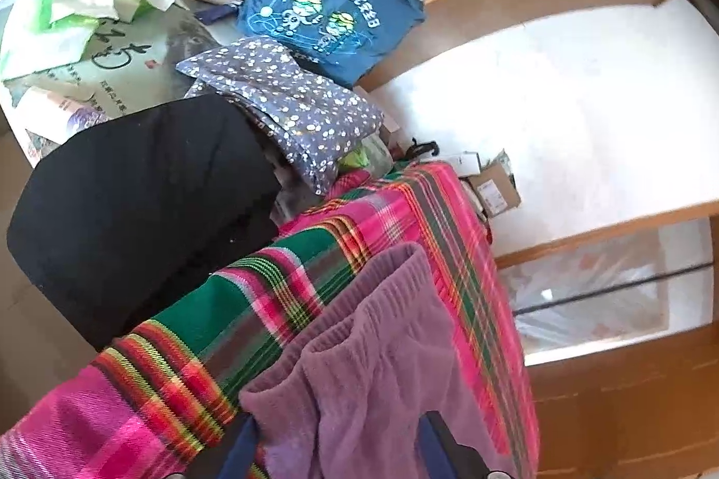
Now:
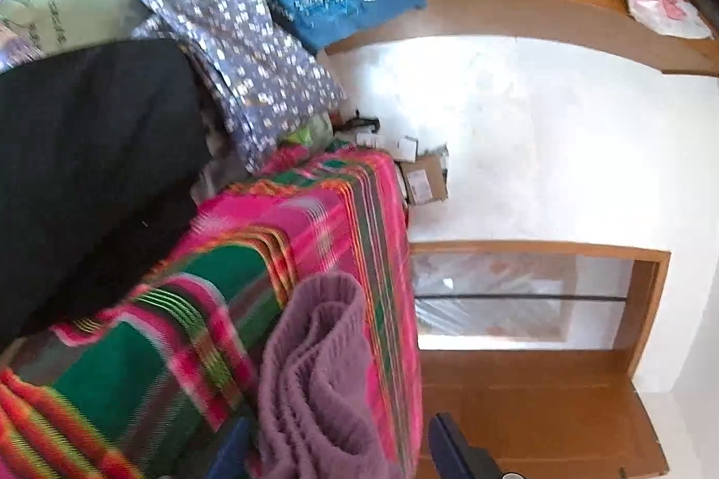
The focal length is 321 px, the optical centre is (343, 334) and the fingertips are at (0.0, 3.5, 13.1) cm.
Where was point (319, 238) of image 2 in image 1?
[386, 226]
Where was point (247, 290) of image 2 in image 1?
[321, 257]
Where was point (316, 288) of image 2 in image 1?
[387, 260]
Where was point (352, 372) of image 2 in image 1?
[428, 325]
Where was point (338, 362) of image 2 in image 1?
[409, 310]
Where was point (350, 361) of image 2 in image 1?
[422, 313]
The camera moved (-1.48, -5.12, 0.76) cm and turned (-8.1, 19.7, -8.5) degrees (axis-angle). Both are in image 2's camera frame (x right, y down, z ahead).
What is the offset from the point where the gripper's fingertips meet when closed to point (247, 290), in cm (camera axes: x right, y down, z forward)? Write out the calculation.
In image 1: (321, 257)
Lens distortion: small
Corrected for the turn = (321, 257) rotated by (8.1, -19.7, 8.5) degrees = (216, 186)
Shift in y = 186 - 290 = -104 px
Pixels from centre = 186 - 334 = -148 px
Depth = (focal length × move down - pixels from centre × move ahead) / shift = (321 × (-5.12) - (-148) × 0.76) / (-104) = (-1643.52 - (-112.48)) / (-104) = -1531.04 / (-104) = 14.7 cm
Right of the camera ≈ -4.6 cm
Down from the camera ≈ -2.1 cm
Offset = (right, down, depth) - fingertips = (-4.6, -2.1, 14.7) - (0.0, 3.5, 13.1) = (-4.6, -5.6, 1.6) cm
Would closing now pinch that exact spot? no
